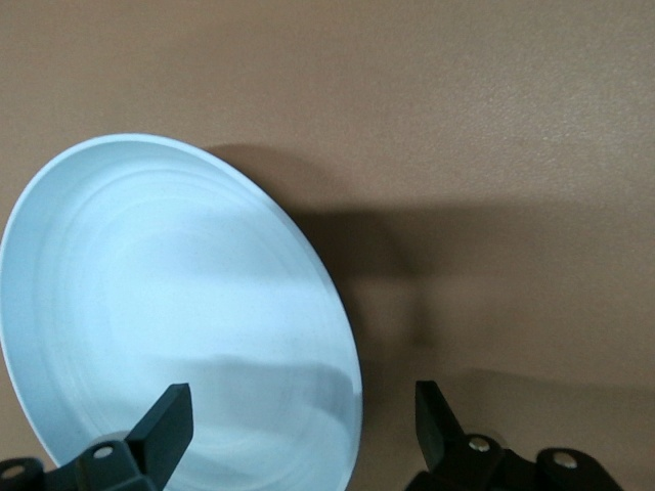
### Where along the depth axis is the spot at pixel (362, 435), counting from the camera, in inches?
7.0 in or so.

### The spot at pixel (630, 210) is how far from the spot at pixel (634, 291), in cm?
roughly 2.7 cm

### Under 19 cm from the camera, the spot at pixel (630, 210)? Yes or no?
Yes.

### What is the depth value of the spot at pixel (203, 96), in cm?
The spot at pixel (203, 96) sits about 18.1 cm away.

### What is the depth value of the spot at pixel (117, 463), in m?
It's about 0.099 m away.

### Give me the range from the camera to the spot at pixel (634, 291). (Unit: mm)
About 133 mm.

